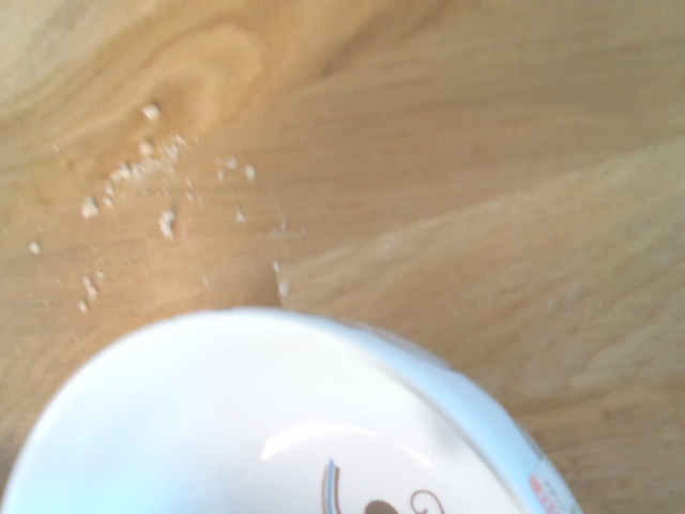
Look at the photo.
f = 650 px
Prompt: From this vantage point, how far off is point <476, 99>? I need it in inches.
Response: 7 inches

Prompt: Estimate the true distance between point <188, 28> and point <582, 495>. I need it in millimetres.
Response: 182 millimetres

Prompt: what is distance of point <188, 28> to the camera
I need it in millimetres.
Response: 218 millimetres

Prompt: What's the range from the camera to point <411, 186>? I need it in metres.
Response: 0.18 metres

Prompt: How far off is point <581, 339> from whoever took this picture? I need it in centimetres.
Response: 16 centimetres

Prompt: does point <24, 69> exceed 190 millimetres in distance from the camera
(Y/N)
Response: Y

